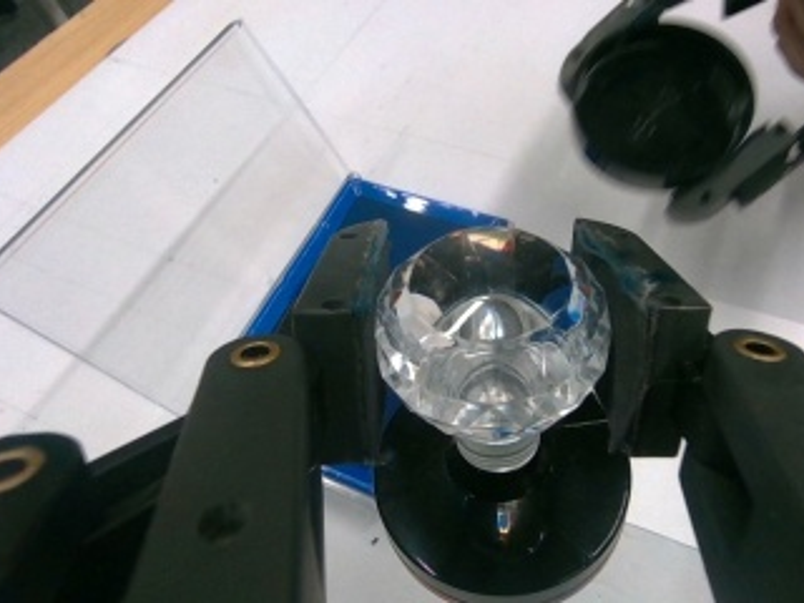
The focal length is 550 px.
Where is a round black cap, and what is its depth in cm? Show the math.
Pixel: (667, 104)
Edge pixels: (602, 167), (723, 46)
Size in the image = √((723 - 602)² + (167 - 46)²) = 171 px
Real size ≈ 5.3 cm
Depth = focal length × real size / size in the image = 550 × 5.3 / 171 = 17.0 cm
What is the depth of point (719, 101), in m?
0.163
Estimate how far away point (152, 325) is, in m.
0.251
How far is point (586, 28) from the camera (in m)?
0.346
